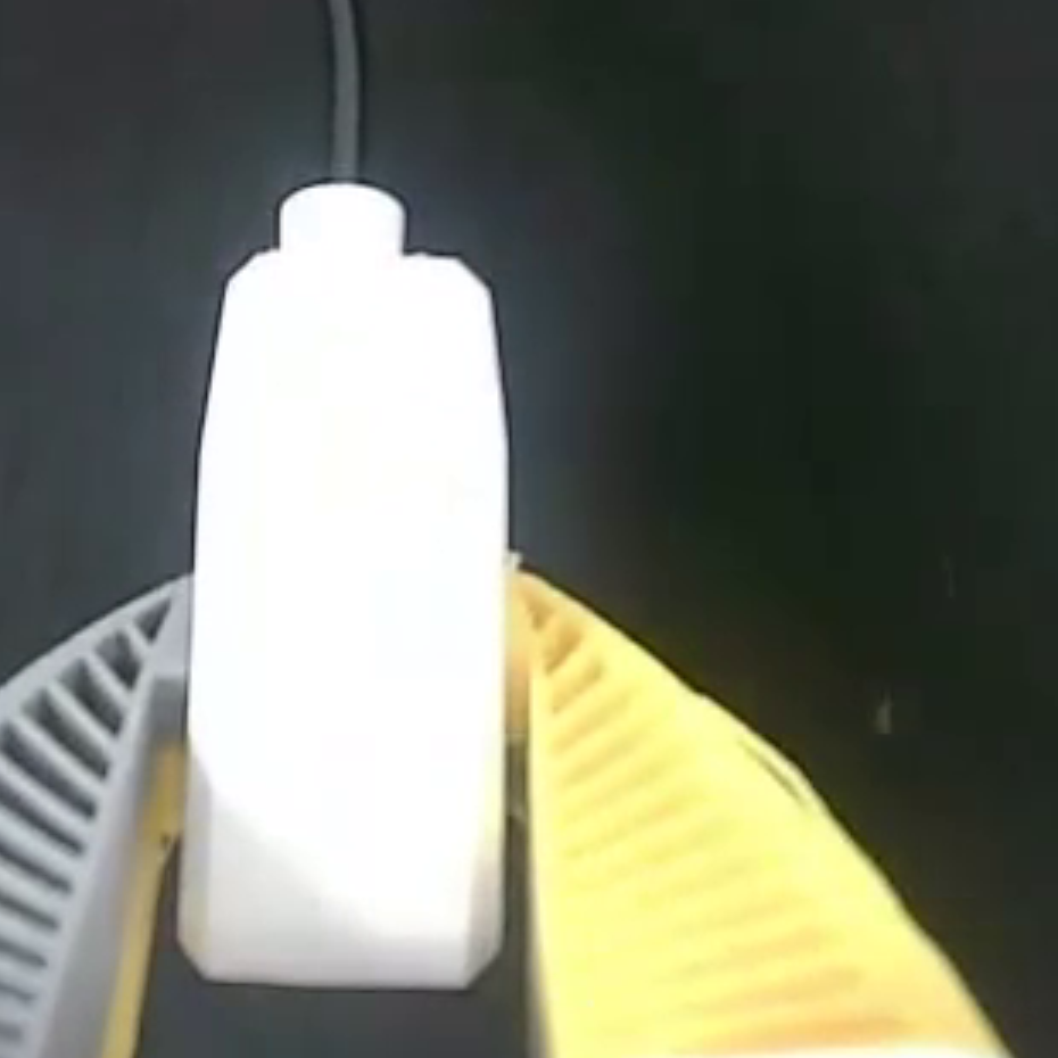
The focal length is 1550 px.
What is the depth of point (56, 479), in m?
0.18
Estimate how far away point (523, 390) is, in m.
0.18
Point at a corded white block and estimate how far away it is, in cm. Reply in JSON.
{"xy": [342, 851], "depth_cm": 11.0}
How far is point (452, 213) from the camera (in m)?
0.18
